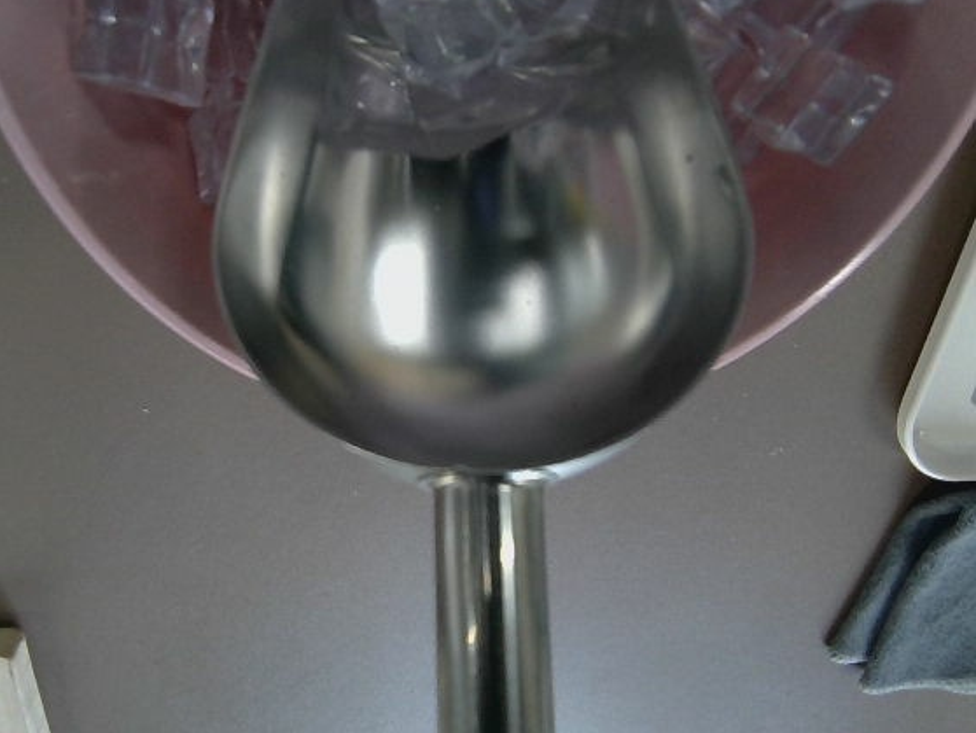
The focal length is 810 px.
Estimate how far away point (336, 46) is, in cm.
17.7
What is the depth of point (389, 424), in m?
0.137
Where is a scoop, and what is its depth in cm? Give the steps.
Pixel: (483, 314)
Opposite edges: (255, 370), (701, 372)
Size in pixels = sqrt((701 - 255)^2 + (372 - 370)^2) = 446 px
Actual size: about 8.2 cm
Distance from the camera = focal length * actual size / size in pixels = 810 * 8.2 / 446 = 14.9 cm
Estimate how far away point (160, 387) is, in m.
0.281
